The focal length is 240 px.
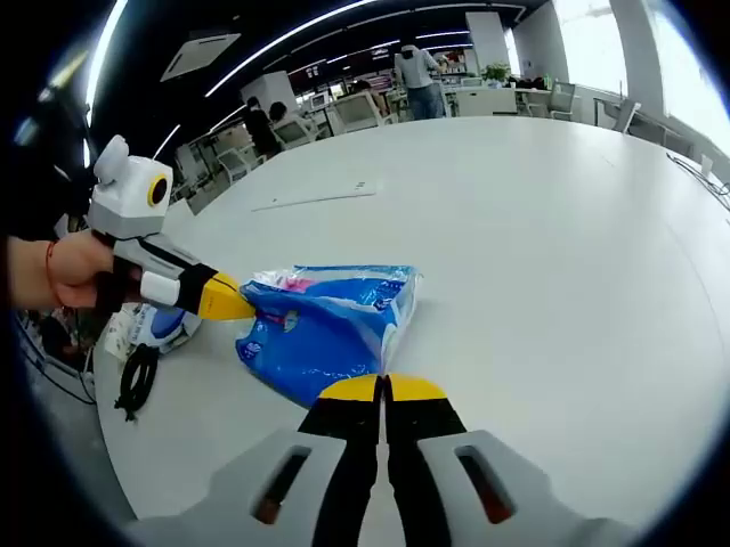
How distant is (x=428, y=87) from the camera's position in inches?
76.61

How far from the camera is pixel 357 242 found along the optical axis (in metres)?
0.25

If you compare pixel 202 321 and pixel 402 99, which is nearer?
pixel 202 321

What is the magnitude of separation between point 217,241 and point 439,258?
415mm

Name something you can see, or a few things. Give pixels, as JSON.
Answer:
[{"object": "black cable", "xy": [134, 383]}]

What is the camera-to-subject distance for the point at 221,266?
1.011 feet

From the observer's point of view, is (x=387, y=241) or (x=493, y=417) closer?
(x=493, y=417)

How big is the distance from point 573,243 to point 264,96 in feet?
19.10

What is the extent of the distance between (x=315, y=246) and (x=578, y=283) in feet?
0.87

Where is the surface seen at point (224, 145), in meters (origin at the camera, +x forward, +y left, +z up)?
(4.208, 3.516, 2.787)

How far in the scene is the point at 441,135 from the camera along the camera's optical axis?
1.683 feet

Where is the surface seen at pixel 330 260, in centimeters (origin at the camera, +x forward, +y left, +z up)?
(24.0, 4.7, 0.6)

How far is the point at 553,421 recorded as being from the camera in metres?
0.08

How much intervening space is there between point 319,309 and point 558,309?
16.2 centimetres

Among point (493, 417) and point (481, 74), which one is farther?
point (481, 74)

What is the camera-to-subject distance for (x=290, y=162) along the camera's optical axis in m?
0.72

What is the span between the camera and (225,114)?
12.770 feet

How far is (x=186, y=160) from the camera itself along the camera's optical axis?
146.05 inches
